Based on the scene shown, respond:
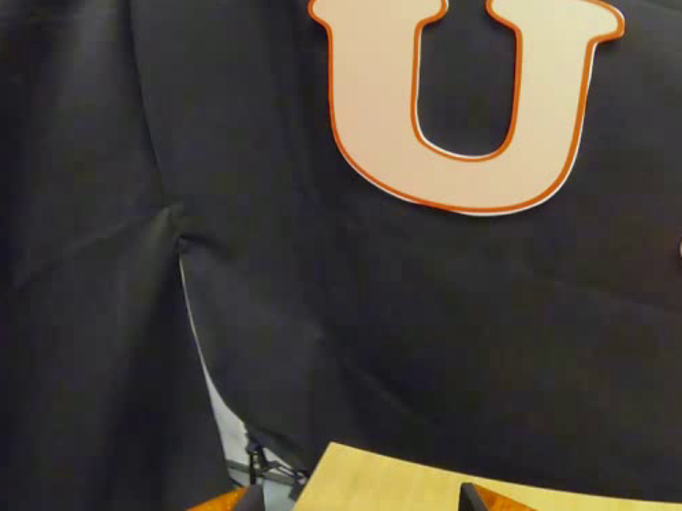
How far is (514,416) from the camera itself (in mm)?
530

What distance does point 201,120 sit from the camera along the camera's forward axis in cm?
58.9

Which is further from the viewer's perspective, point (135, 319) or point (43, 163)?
point (135, 319)

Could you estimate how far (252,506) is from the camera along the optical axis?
122mm

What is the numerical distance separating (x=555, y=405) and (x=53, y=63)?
0.826 metres

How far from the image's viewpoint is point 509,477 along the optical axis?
1.932 feet

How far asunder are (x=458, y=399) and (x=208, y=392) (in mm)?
545

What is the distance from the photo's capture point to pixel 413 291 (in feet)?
1.779

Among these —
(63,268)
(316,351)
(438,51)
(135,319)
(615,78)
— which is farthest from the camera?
(316,351)

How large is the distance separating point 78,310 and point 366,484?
48.5 centimetres

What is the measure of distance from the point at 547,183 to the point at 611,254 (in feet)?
0.353

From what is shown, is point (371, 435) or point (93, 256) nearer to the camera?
point (93, 256)

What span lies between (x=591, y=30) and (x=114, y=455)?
3.034 feet

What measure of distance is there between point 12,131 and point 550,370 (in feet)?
2.403

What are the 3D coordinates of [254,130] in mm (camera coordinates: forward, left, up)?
(574, 117, 198)

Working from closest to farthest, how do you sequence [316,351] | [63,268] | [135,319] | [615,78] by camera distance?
[615,78] < [63,268] < [135,319] < [316,351]

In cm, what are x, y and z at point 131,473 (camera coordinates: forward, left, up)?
(63.9, 39.2, -43.5)

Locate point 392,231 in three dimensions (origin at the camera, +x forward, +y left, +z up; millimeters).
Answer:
(526, -62, 34)

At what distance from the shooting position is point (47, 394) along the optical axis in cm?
47.6

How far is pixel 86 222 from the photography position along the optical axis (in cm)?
53.4

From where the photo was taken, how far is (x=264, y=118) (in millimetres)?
560

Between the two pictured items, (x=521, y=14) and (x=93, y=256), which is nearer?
(x=521, y=14)

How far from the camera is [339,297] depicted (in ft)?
2.027
